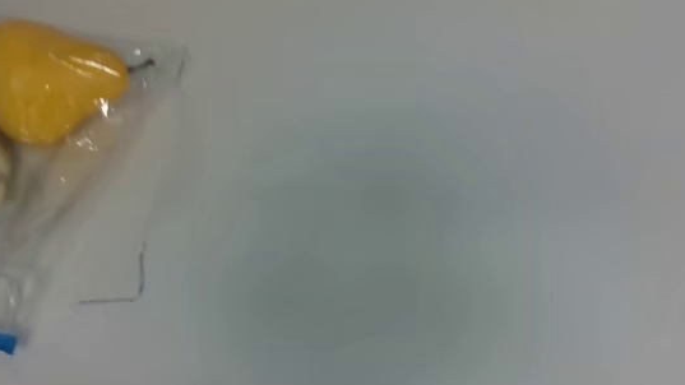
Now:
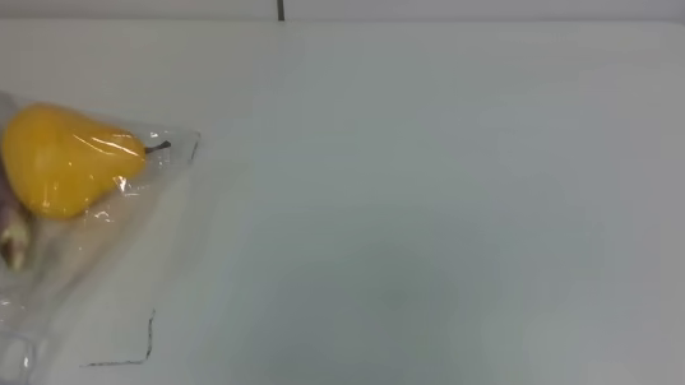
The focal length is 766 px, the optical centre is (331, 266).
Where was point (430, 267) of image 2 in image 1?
[434, 192]
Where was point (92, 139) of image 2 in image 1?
[70, 58]
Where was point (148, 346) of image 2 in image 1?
[140, 281]
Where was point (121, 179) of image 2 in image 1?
[103, 101]
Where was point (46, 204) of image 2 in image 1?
[25, 132]
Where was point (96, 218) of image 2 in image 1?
[78, 146]
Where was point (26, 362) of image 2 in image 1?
[12, 301]
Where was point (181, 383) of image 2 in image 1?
[176, 320]
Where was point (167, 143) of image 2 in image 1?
[151, 61]
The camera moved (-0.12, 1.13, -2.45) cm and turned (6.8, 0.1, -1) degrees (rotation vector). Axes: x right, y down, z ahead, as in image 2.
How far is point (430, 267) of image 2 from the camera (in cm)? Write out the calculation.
Same point in image 1: (434, 192)
Lens distortion: small
Without the rotation = (434, 192) rotated by (-6.8, -0.1, 1) degrees = (433, 285)
Disparity in y = 285 − 267 = 18 px
Pixels from centre = 285 − 266 = 19 px
Depth = (focal length × move down − pixels from centre × move ahead) ÷ disparity = (766 × 1.13 − 19 × (-2.45)) ÷ 18 = (865.58 − (-46.55)) ÷ 18 = 912.13 ÷ 18 = 50.7 cm
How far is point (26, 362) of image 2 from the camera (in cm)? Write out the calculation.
Same point in image 1: (12, 301)
Lens distortion: small
Without the rotation = (12, 301) rotated by (-6.8, -0.1, 1) degrees = (5, 387)
Disparity in y = 387 − 362 = 25 px
Pixels from centre = 387 − 266 = 121 px
Depth = (focal length × move down − pixels from centre × move ahead) ÷ disparity = (766 × 1.13 − 121 × (-2.45)) ÷ 25 = (865.58 − (-296.45)) ÷ 25 = 1162.03 ÷ 25 = 46.5 cm
